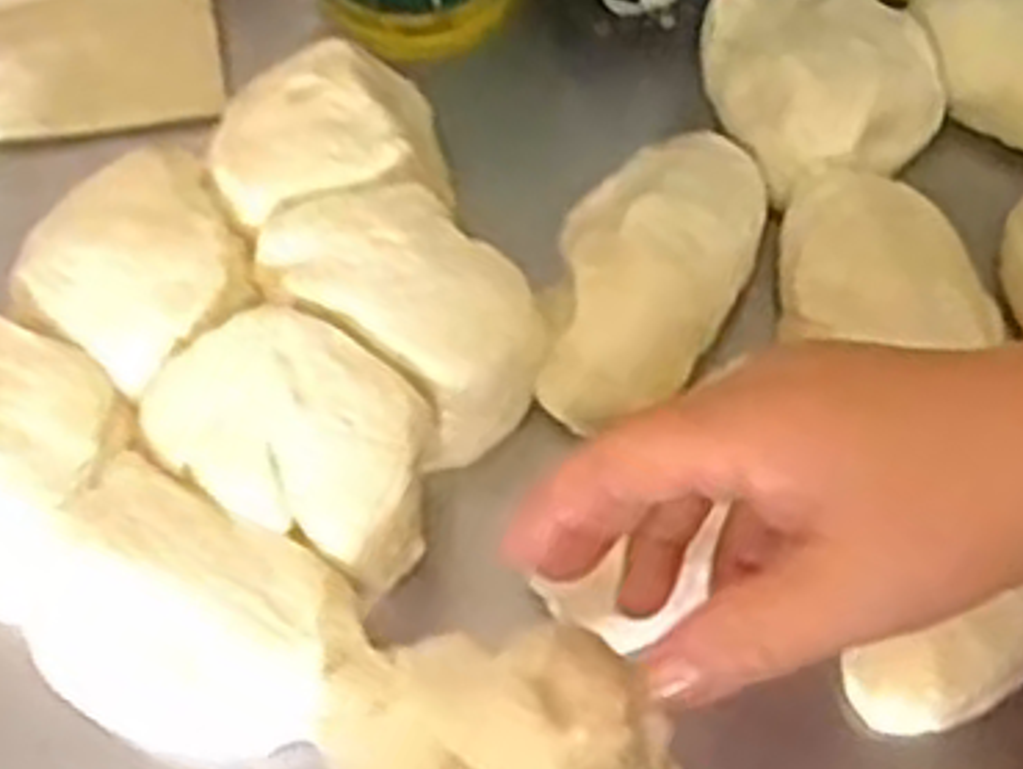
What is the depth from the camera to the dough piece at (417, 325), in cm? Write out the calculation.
Opposite edges: (297, 201), (517, 429)
Real size across the view: about 9.2 cm
Size in pixels = sqrt((517 - 297)^2 + (429 - 201)^2) = 317 px
Focal length: about 1650 px
Depth = focal length * real size / size in pixels = 1650 * 9.2 / 317 = 47.9 cm
